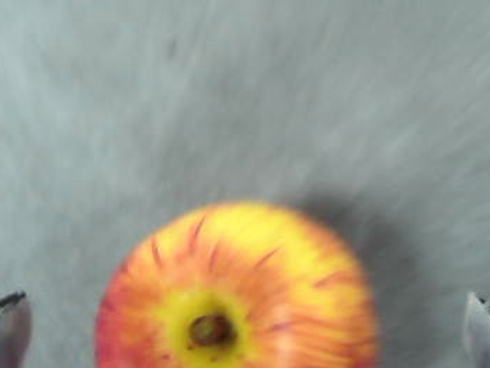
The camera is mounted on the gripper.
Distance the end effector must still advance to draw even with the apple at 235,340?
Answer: 6 mm
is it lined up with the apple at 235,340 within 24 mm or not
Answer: Yes
